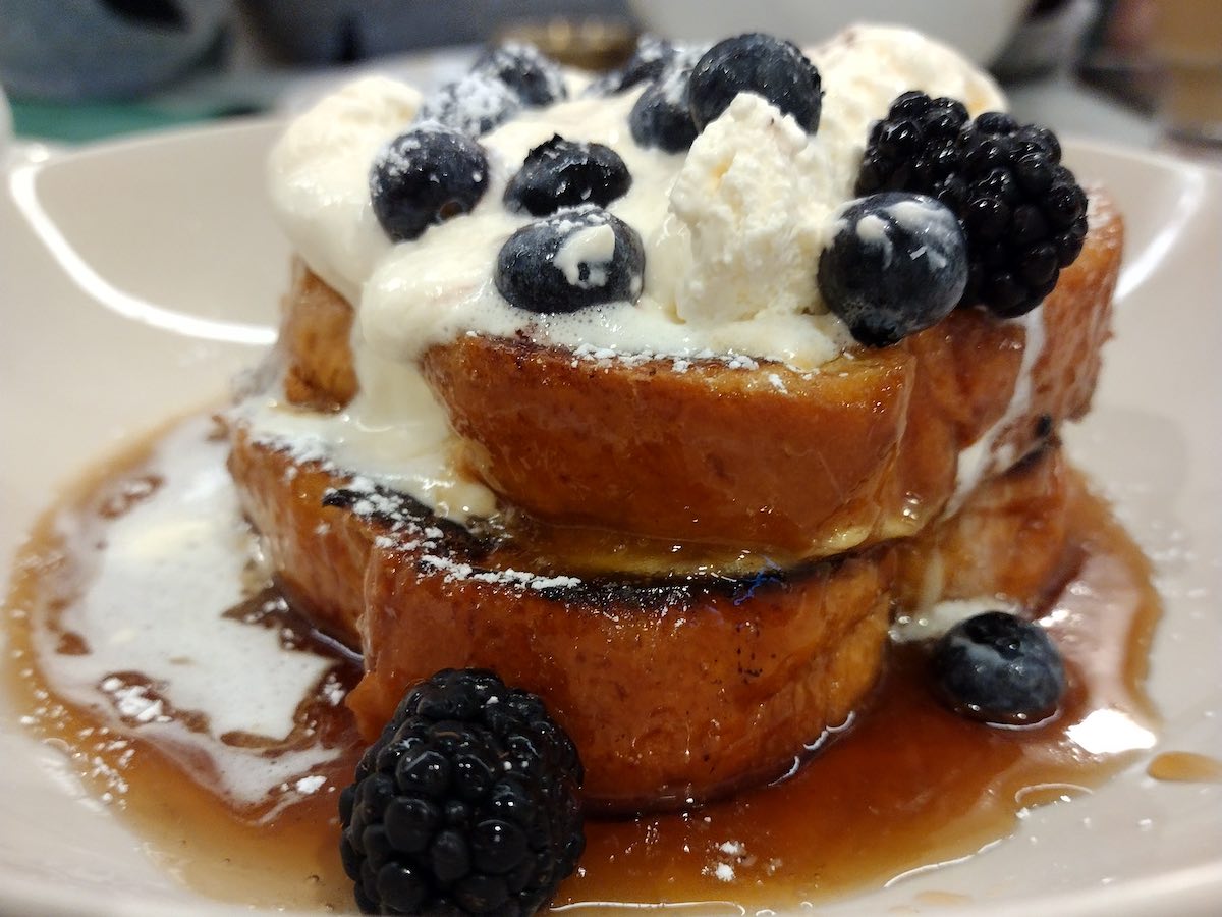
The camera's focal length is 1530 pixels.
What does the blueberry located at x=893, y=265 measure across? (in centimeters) Just about 1.6 centimeters.
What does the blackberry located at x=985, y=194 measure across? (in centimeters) Just about 2.1 centimeters.
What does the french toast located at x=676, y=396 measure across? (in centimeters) Just about 10.0 centimeters.
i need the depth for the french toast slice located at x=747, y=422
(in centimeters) Around 16.1 centimeters.
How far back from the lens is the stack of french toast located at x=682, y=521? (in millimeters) Maybe 170 millimeters.
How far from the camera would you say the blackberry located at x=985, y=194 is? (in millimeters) Somewhere near 166 millimeters.
